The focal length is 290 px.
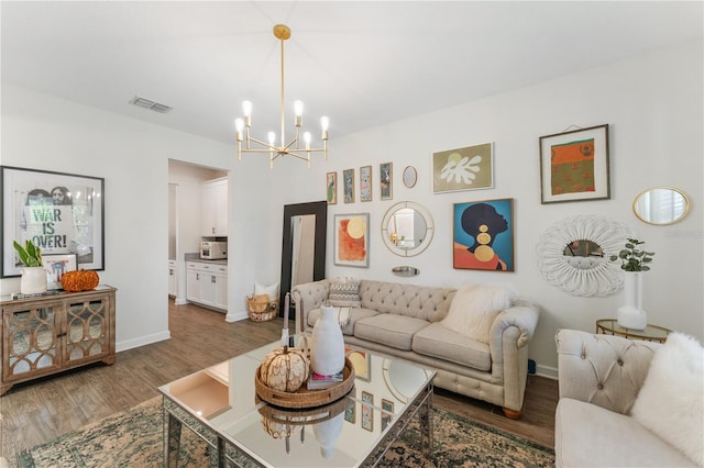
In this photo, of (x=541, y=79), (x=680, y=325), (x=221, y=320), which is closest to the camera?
(x=680, y=325)

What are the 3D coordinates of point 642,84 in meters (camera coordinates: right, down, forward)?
(2.37, -1.22, 2.35)

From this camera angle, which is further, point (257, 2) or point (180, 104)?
point (180, 104)

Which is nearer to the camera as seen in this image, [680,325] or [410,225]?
[680,325]

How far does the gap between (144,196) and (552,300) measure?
466 centimetres

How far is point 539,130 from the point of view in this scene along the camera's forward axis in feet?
9.09

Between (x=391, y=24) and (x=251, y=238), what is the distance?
3.72 m

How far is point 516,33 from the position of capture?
82.0 inches

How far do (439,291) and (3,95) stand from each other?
4598 mm

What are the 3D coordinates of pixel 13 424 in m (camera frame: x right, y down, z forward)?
(-2.35, 1.33, 2.01)

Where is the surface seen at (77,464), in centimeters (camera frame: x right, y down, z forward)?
(-157, 131, 165)

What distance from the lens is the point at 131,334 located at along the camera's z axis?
343 centimetres

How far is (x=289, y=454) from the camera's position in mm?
1141

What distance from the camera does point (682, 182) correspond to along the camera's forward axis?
222 centimetres

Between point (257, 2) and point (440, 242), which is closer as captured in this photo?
point (257, 2)

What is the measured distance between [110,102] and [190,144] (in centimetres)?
101

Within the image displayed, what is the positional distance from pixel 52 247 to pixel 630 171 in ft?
17.7

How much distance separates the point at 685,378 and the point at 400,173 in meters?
2.87

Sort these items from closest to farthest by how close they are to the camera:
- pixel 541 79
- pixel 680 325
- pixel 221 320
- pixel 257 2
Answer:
1. pixel 257 2
2. pixel 680 325
3. pixel 541 79
4. pixel 221 320

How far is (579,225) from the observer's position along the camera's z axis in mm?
2570

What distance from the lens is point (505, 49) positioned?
2.27 metres

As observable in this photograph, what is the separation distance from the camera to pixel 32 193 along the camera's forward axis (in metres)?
2.82

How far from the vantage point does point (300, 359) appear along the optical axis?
4.72 feet
